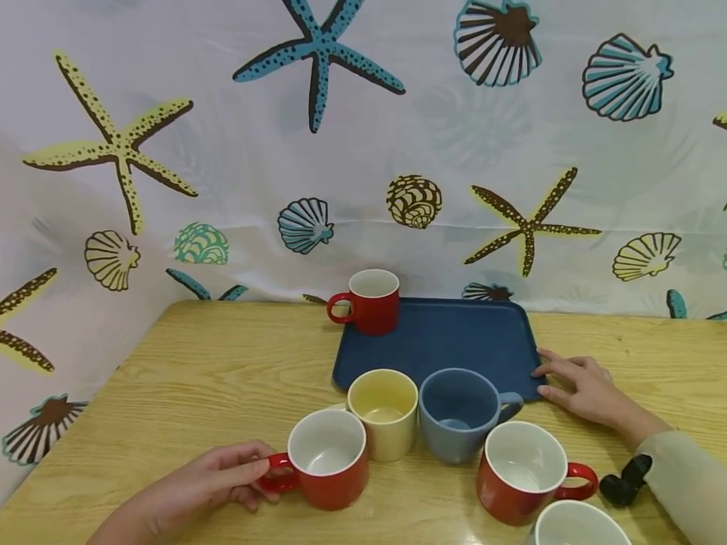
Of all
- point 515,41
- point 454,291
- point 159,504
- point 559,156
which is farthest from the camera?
point 454,291

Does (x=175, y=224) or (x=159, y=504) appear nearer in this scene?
(x=159, y=504)

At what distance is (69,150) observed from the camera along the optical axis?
0.450 metres

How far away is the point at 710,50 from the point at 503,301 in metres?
0.452

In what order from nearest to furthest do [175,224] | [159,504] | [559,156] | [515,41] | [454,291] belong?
[159,504]
[515,41]
[559,156]
[175,224]
[454,291]

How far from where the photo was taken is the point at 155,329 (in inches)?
27.99

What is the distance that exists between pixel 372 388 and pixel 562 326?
36.7 cm

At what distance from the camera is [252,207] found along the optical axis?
2.026 feet

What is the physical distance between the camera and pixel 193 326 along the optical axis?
71.5cm

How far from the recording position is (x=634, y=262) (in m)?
0.597

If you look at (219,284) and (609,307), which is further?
(219,284)

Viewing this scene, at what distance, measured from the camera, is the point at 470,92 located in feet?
1.530

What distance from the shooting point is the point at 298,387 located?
58.9 cm

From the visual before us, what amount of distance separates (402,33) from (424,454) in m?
0.541

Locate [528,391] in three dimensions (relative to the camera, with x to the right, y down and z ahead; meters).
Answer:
(0.232, 0.184, 0.546)

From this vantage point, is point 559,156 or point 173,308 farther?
point 173,308

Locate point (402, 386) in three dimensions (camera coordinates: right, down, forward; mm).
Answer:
(46, 146, 461)

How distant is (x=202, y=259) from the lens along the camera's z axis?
0.651 m

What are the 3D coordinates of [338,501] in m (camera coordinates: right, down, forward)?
(-0.026, 0.275, 0.441)

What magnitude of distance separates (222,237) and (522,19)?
1.710 ft

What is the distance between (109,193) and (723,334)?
3.201ft

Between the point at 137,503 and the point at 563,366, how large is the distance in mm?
502

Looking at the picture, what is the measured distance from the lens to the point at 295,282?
2.325 ft
